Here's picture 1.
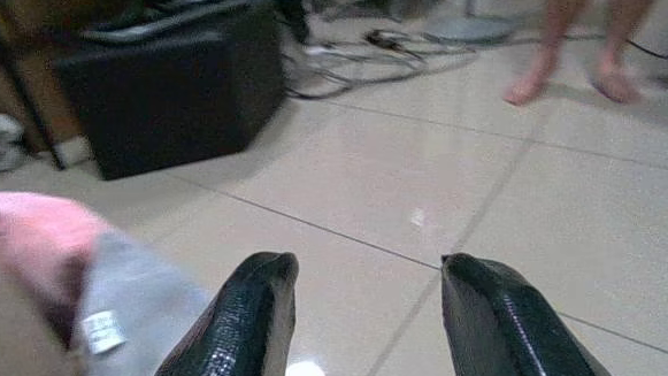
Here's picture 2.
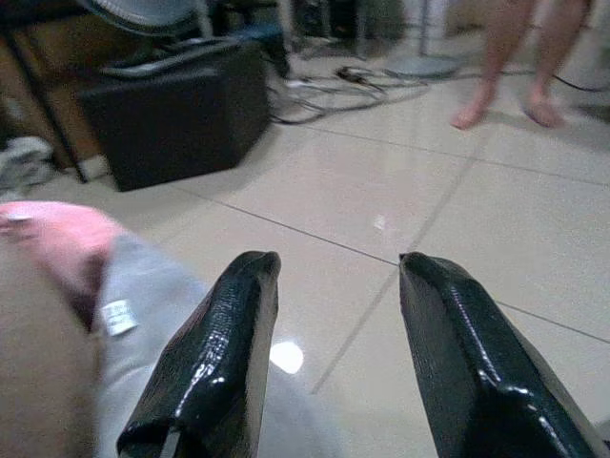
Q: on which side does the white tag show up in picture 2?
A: left
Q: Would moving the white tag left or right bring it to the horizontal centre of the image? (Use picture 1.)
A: right
